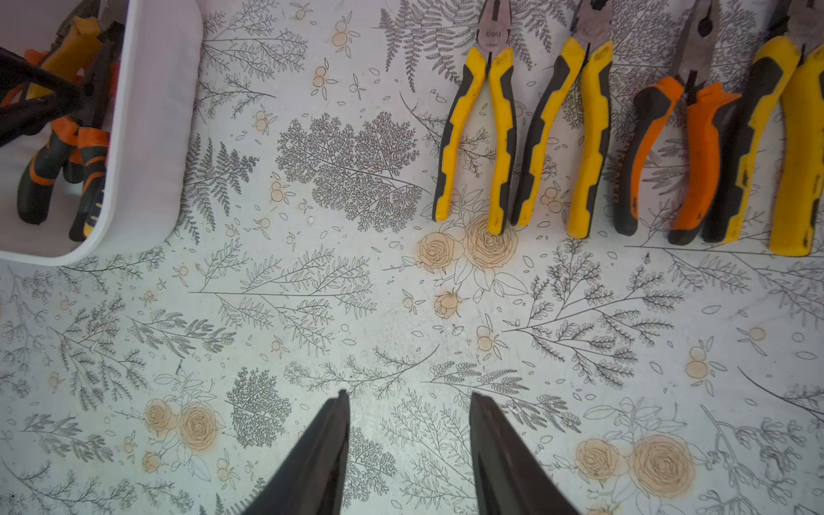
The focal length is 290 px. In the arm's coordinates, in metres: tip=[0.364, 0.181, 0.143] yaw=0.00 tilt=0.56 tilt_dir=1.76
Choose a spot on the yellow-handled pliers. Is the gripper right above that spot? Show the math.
Yellow-handled pliers: pixel (490, 59)
Spot straight below the gripper: (427, 337)
Error right in the picture ≈ 0.048 m
Error up in the picture ≈ 0.194 m
Picture right, in the arm's axes = (cos(yaw), sin(yaw)) = (cos(0.00), sin(0.00)) = (1.000, 0.000)
Picture up, in the arm's axes = (-sin(yaw), cos(yaw)) = (0.000, 1.000)
Move = error right · picture right + error up · picture up = 0.048 · (1.000, 0.000) + 0.194 · (0.000, 1.000) = (0.048, 0.194) m
New position = tip + move = (0.364, 0.181) + (0.048, 0.194) = (0.412, 0.375) m
Distance to move = √(0.048² + 0.194²) = 0.200 m
Lined up (within 0.02 m)? 0.200 ≥ 0.02, so no
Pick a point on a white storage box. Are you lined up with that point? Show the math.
White storage box: pixel (164, 24)
Spot straight below the gripper: (427, 337)
Error right in the picture ≈ -0.195 m
Error up in the picture ≈ 0.220 m
Picture right, in the arm's axes = (cos(yaw), sin(yaw)) = (cos(0.00), sin(0.00)) = (1.000, 0.000)
Picture up, in the arm's axes = (-sin(yaw), cos(yaw)) = (0.000, 1.000)
Move = error right · picture right + error up · picture up = -0.195 · (1.000, 0.000) + 0.220 · (0.000, 1.000) = (-0.195, 0.220) m
New position = tip + move = (0.364, 0.181) + (-0.195, 0.220) = (0.169, 0.401) m
Distance to move = √((-0.195)² + 0.220²) = 0.294 m
Lined up (within 0.02 m)? 0.294 ≥ 0.02, so no
